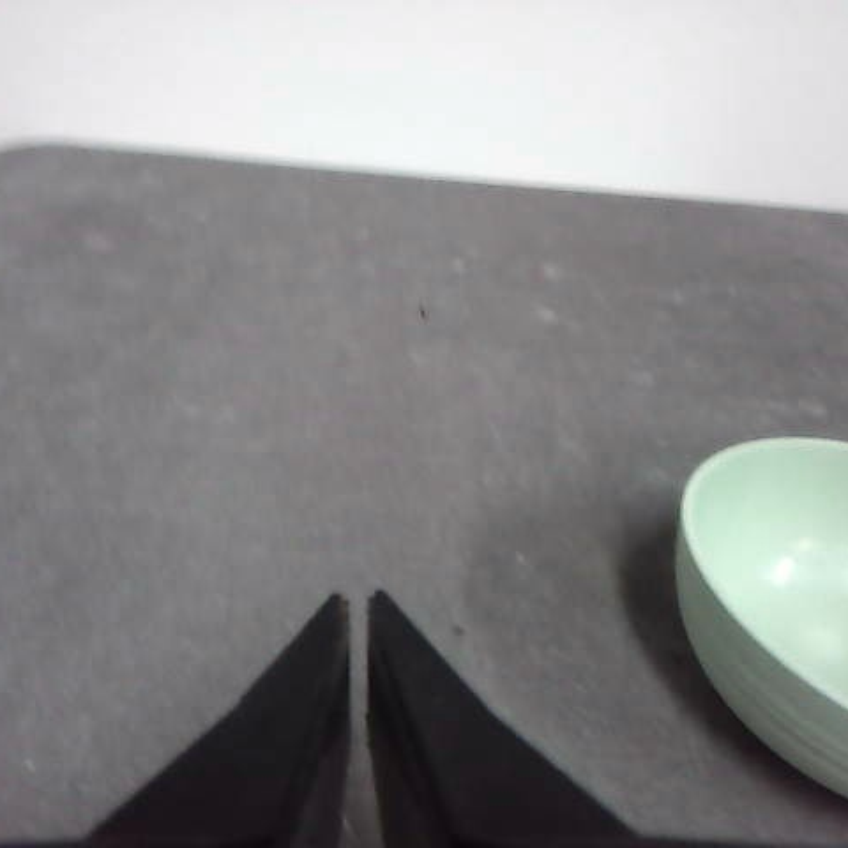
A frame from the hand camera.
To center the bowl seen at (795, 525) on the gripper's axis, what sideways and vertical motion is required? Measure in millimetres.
Shift 157 millimetres to the right and 65 millimetres down.
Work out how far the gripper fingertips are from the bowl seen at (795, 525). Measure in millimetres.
It's 231 millimetres.
